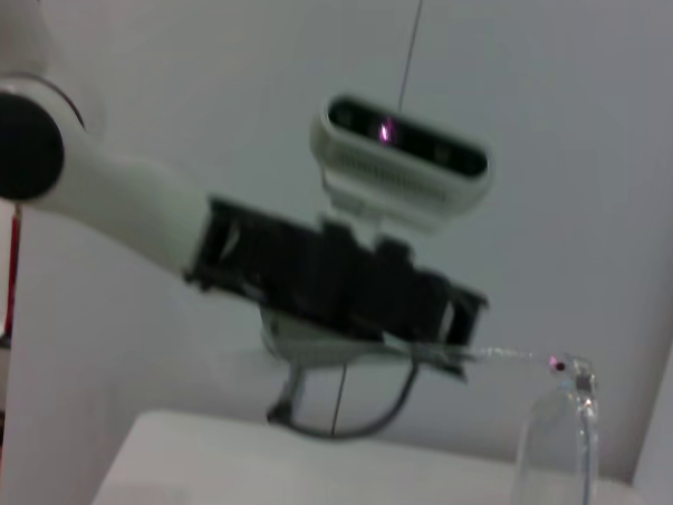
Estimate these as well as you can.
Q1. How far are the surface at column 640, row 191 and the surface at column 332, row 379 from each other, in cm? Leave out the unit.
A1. 42.8

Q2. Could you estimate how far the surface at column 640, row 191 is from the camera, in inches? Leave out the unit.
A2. 31.4

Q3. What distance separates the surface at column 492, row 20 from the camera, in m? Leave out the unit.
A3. 0.743

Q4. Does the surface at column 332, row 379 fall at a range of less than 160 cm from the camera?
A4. Yes

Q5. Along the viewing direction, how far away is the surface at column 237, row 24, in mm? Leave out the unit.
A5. 719

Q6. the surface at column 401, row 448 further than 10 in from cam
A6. Yes

